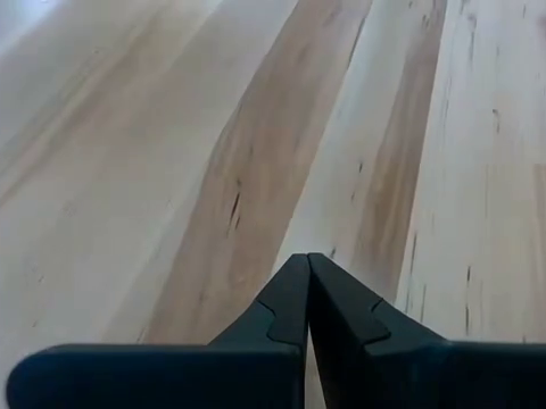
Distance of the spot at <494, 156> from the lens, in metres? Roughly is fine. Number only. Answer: 0.16
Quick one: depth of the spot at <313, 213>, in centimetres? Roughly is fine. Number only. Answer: 14
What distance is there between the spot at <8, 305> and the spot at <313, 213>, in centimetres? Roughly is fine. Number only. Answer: 11
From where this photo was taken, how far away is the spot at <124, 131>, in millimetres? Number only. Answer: 166
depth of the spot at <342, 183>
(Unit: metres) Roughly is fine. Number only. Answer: 0.15
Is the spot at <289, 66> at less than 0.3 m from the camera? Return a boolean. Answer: true
